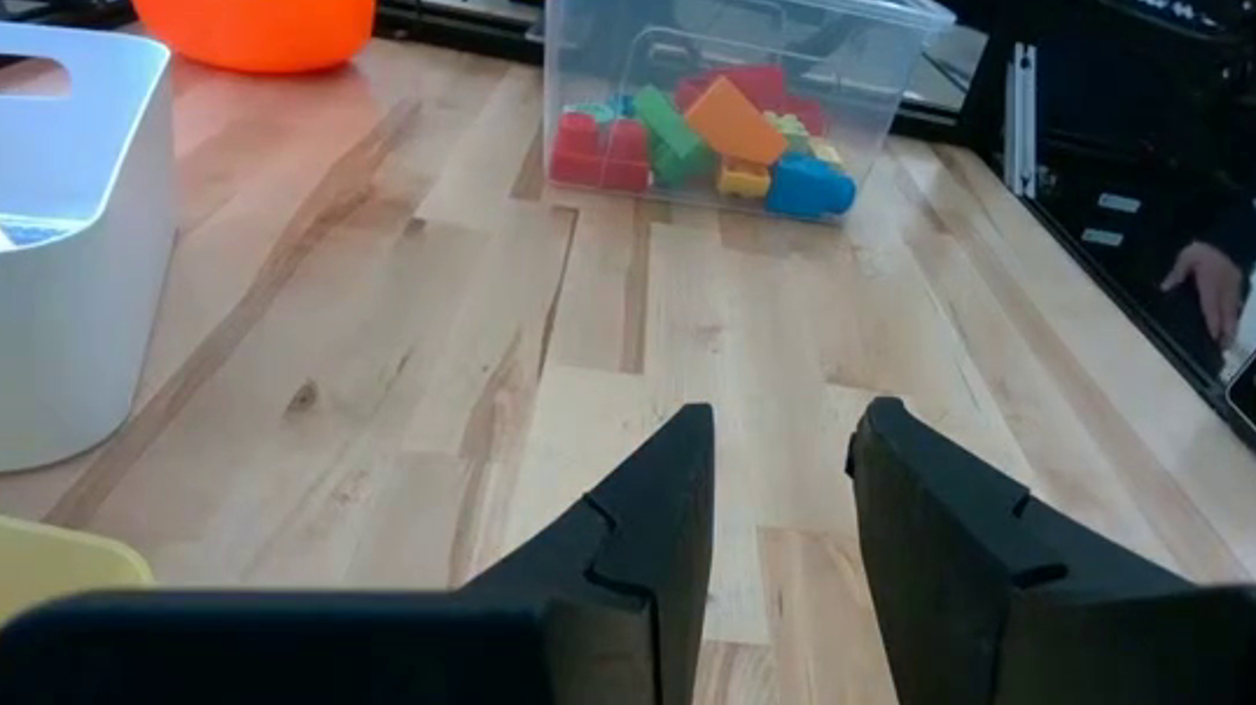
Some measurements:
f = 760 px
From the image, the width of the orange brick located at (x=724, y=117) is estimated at 3.5cm.
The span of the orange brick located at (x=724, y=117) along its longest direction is 6.2cm.
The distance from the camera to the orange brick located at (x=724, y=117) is 47.1cm.
